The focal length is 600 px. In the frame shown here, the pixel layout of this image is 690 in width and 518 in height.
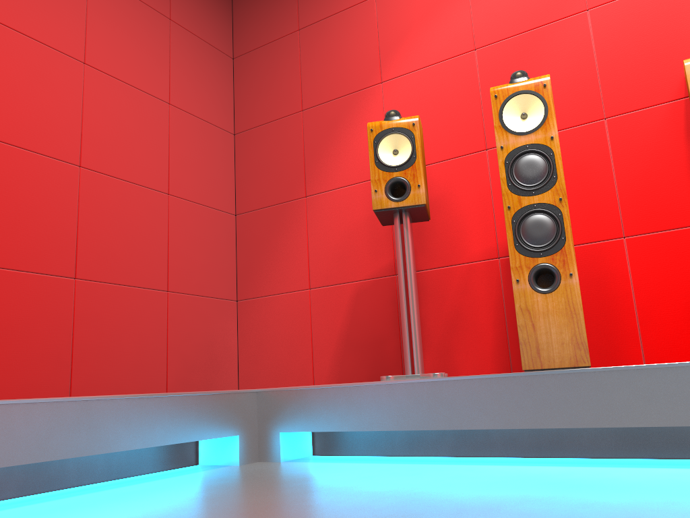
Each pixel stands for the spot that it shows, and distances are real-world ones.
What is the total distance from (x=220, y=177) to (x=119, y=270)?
92 centimetres

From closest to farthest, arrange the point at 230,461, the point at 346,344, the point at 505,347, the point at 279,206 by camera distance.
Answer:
the point at 230,461
the point at 505,347
the point at 346,344
the point at 279,206

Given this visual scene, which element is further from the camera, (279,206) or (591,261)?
(279,206)

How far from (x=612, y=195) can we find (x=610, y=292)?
384mm

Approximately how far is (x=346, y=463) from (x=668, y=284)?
1.36m

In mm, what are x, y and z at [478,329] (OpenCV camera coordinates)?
(577, 304, 2579)

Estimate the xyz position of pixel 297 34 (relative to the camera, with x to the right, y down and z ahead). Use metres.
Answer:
(-0.27, -1.28, 3.41)

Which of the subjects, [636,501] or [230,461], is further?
[230,461]

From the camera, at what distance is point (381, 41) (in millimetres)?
3092

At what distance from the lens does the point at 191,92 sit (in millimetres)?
3303

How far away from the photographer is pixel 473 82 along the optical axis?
277 centimetres

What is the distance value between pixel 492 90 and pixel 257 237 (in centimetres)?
166

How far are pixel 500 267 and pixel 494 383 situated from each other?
944 millimetres

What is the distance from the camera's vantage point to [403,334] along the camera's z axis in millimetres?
2204

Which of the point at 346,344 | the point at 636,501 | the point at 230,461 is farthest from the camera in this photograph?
the point at 346,344

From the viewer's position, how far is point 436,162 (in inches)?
111

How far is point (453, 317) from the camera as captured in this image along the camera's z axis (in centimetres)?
265

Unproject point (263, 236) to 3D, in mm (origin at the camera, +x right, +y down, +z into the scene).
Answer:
(-450, -125, 3313)

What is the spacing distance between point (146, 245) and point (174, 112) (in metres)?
0.78

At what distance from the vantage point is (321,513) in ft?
3.80

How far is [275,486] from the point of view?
60.3 inches

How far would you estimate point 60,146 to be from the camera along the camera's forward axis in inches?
101

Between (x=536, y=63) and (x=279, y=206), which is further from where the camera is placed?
(x=279, y=206)
